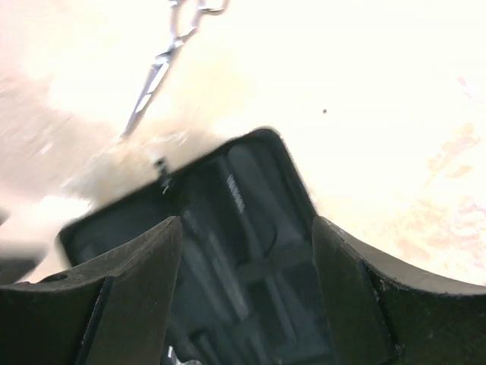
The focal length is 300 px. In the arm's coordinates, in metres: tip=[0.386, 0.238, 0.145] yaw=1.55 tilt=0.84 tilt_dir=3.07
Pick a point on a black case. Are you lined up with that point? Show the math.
Black case: at (248, 308)
Spot straight below the gripper: (241, 203)
Gap right in the image ≈ 0.007 m
Gap up in the image ≈ -0.098 m
Image right, in the arm's axes = (cos(yaw), sin(yaw)) = (cos(1.55), sin(1.55)) = (0.021, 1.000)
Image up, in the arm's axes = (-sin(yaw), cos(yaw)) = (-1.000, 0.021)
Move = gap right × image right + gap up × image up = 0.007 × (0.021, 1.000) + (-0.098) × (-1.000, 0.021) = (0.098, 0.005) m
Goal = tip + move = (0.386, 0.238) + (0.098, 0.005) = (0.484, 0.243) m
Length of the move = √(0.098² + 0.005²) = 0.098 m
Lined up (within 0.02 m)? 0.098 ≥ 0.02, so no
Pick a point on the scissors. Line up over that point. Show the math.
Scissors: at (162, 61)
Spot straight below the gripper: (241, 203)
Gap right in the image ≈ -0.068 m
Gap up in the image ≈ 0.123 m
Image right, in the arm's axes = (cos(yaw), sin(yaw)) = (cos(1.55), sin(1.55)) = (0.021, 1.000)
Image up, in the arm's axes = (-sin(yaw), cos(yaw)) = (-1.000, 0.021)
Move = gap right × image right + gap up × image up = -0.068 × (0.021, 1.000) + 0.123 × (-1.000, 0.021) = (-0.124, -0.065) m
Goal = tip + move = (0.386, 0.238) + (-0.124, -0.065) = (0.262, 0.173) m
Length of the move = √((-0.124)² + (-0.065)²) = 0.140 m
Already lined up (within 0.02 m)? 0.140 ≥ 0.02, so no
